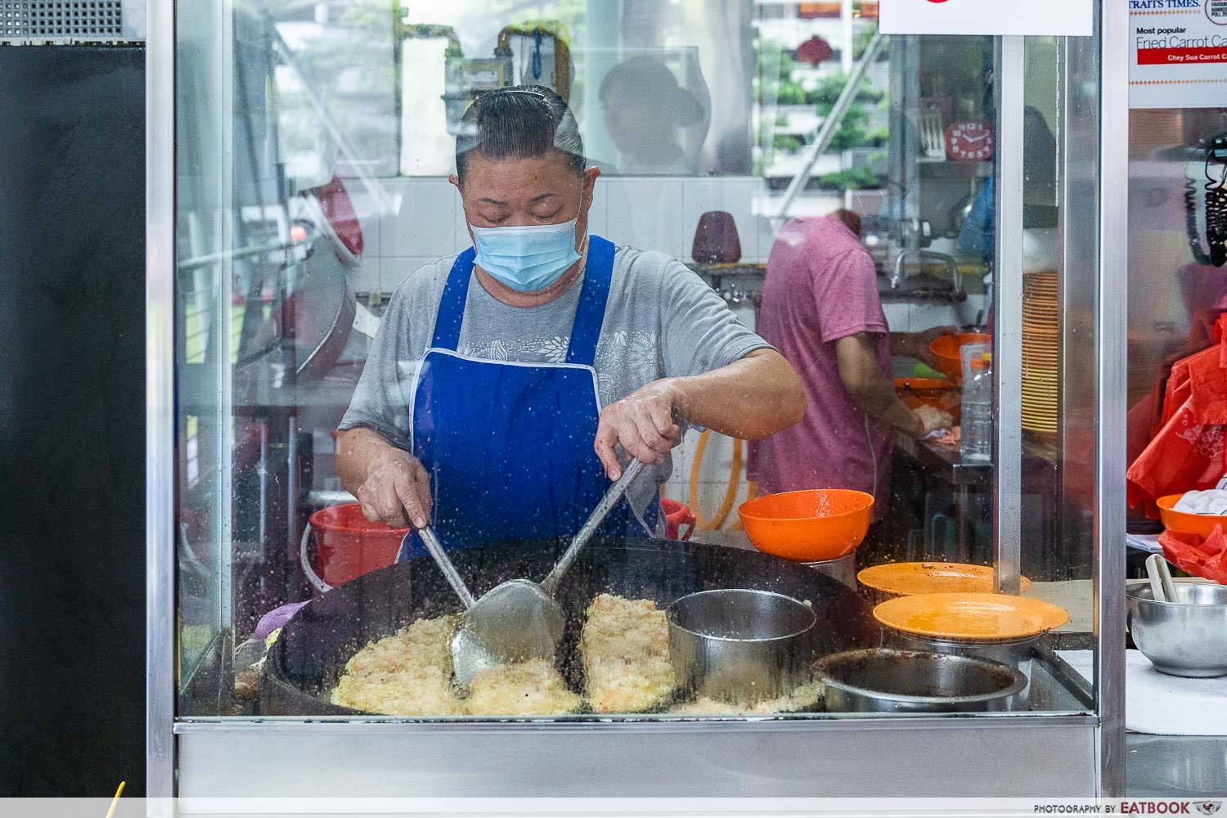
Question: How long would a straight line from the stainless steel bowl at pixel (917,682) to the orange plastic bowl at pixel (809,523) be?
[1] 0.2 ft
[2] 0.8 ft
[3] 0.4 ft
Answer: [2]

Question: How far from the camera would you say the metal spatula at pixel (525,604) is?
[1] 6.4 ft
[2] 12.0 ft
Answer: [1]

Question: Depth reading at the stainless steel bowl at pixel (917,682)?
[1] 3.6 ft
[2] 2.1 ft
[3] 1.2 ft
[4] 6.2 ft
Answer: [4]

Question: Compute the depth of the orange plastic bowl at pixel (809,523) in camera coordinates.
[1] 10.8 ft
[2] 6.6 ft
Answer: [2]

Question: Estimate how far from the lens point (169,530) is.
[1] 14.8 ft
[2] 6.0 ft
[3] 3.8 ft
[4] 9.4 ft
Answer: [2]

